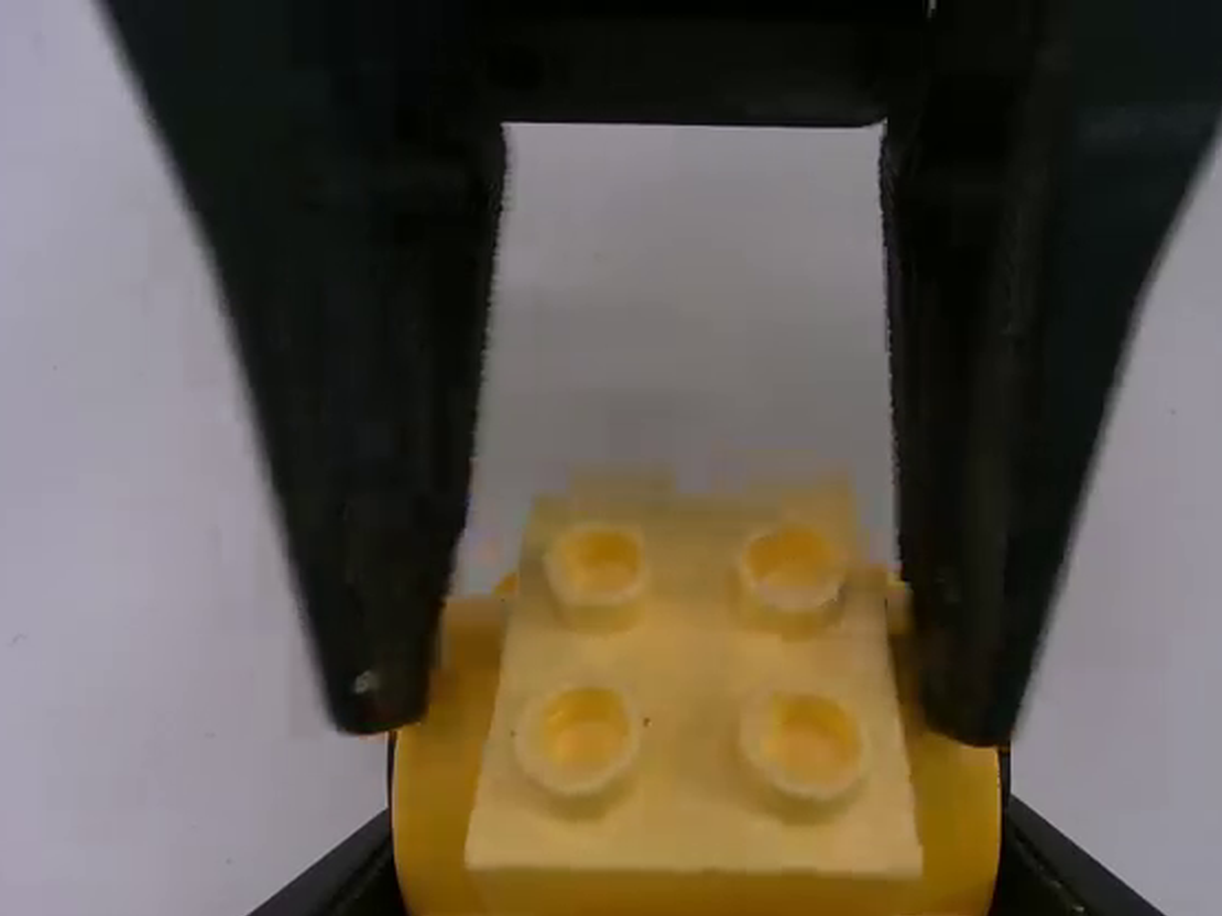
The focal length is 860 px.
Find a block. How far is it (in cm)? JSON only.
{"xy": [699, 765], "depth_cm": 6.6}
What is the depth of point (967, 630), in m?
0.07
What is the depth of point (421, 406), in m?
0.07
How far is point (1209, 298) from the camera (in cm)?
16.8
